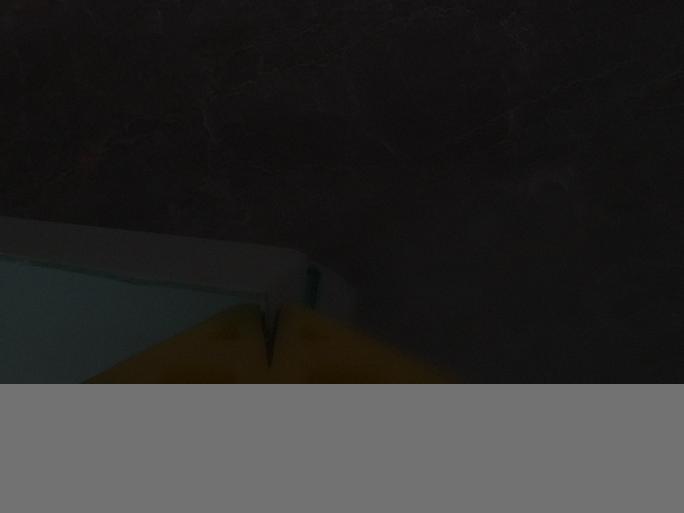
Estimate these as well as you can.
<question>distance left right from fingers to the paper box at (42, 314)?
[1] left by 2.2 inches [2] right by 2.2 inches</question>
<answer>1</answer>
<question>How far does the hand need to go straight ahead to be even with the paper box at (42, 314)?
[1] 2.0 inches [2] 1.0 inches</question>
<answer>2</answer>
